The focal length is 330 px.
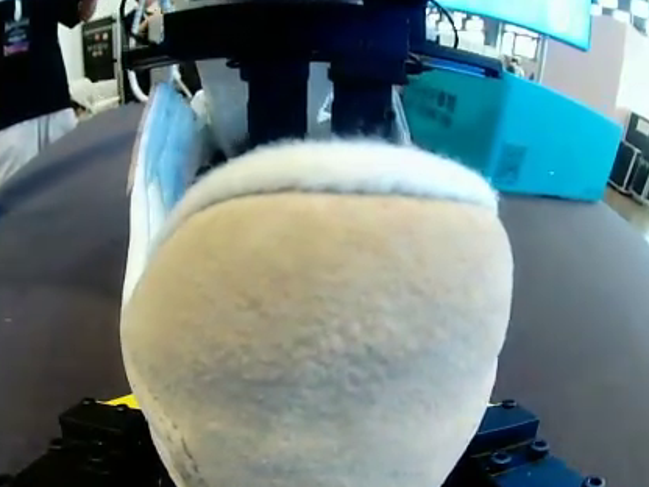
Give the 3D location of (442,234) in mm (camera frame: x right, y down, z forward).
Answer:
(18, -2, 49)

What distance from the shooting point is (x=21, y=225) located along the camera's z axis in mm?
222

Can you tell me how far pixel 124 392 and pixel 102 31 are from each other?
516.9 centimetres

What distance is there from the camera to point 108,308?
159 millimetres

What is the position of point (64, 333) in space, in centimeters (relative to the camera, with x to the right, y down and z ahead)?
(-14.7, 4.9, 13.8)

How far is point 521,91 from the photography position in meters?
0.279

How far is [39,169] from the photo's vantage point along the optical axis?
13.60 inches

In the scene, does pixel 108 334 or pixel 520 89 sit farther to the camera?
pixel 520 89

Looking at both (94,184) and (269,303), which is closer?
(269,303)

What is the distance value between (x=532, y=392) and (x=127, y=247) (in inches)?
10.88

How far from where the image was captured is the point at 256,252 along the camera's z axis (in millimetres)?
45

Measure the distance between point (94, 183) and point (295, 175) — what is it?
0.359 m

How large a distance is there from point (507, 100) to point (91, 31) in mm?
5173

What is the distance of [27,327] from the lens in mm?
135

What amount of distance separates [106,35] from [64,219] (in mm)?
4929

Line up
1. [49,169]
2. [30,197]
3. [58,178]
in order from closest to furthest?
[30,197] → [58,178] → [49,169]

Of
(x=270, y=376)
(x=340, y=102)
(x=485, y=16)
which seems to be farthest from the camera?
(x=485, y=16)

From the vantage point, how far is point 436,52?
0.340ft

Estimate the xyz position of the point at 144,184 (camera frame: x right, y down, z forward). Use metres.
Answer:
(-0.055, -0.019, 0.089)

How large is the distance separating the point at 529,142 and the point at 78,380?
45.4 centimetres

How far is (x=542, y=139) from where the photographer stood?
31.9 cm

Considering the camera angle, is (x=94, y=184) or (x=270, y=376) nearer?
(x=270, y=376)

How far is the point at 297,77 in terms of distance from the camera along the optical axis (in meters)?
0.097
